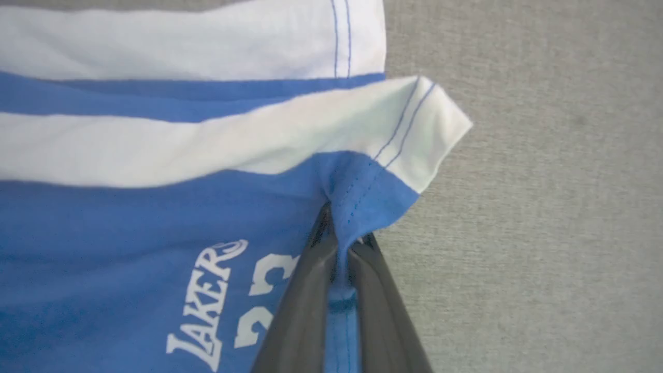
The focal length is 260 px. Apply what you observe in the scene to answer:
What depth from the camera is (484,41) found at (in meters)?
0.111

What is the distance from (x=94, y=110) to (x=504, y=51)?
16.5 cm

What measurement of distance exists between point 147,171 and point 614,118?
21.0 centimetres

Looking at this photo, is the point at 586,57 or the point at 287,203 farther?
the point at 586,57

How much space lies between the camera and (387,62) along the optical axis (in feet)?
0.348

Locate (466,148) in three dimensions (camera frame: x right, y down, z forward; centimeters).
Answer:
(5.9, -1.6, 11.2)

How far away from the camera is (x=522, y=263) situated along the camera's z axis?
0.120 metres

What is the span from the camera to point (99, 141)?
0.084 meters

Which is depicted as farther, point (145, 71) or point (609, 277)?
point (609, 277)

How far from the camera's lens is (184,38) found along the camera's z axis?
8.7 cm

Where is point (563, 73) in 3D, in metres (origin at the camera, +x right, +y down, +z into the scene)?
(0.109, -0.053, 0.117)

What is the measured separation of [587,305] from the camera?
0.125 meters

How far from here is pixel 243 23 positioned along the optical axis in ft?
0.287

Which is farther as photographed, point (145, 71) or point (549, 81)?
point (549, 81)

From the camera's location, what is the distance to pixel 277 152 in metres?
0.090

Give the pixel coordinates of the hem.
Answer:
[373, 201]

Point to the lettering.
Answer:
[207,300]

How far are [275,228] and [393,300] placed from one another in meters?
0.049

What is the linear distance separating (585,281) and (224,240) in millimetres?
172
